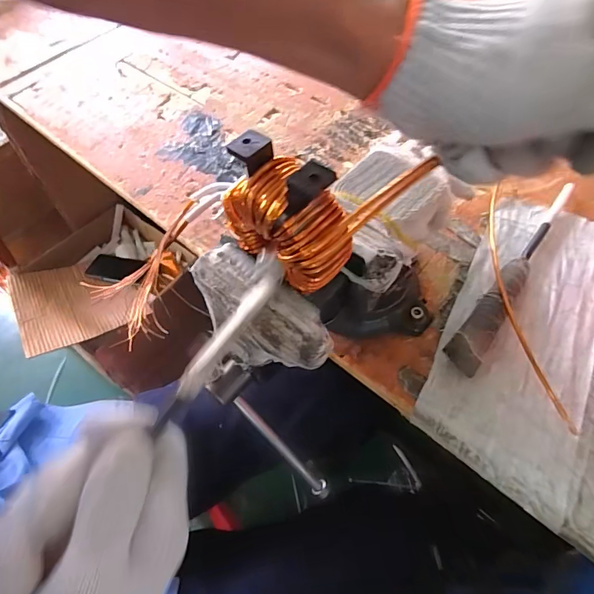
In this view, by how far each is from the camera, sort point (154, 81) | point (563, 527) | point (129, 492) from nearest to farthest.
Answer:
1. point (129, 492)
2. point (563, 527)
3. point (154, 81)

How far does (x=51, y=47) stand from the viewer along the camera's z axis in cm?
68.1

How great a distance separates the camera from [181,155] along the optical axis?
1.752 ft

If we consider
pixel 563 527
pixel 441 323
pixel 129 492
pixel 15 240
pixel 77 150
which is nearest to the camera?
pixel 129 492

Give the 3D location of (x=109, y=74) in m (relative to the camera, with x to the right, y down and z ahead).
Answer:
(-0.281, -0.332, 0.638)

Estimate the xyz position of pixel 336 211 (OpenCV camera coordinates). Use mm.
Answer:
(22, -48, 240)

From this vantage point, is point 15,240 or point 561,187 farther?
point 15,240

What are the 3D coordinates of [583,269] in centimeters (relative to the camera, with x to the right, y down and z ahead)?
(27.6, -2.6, 41.1)

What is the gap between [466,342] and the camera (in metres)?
0.344

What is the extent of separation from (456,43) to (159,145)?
0.448 meters

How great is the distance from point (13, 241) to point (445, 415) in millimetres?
1112

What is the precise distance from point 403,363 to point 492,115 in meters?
0.228

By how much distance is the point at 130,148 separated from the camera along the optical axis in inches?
21.47

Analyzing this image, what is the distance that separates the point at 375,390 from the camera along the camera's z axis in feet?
1.187

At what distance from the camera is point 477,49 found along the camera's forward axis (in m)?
0.179

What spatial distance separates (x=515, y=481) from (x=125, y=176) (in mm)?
508

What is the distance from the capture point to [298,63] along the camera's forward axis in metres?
0.211

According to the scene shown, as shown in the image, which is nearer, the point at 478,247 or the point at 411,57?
the point at 411,57

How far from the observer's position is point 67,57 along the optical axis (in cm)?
66.6

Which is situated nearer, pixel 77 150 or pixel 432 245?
pixel 432 245

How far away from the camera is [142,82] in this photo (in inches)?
24.46

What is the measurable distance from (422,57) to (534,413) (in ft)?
0.921

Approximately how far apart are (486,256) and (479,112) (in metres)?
0.258
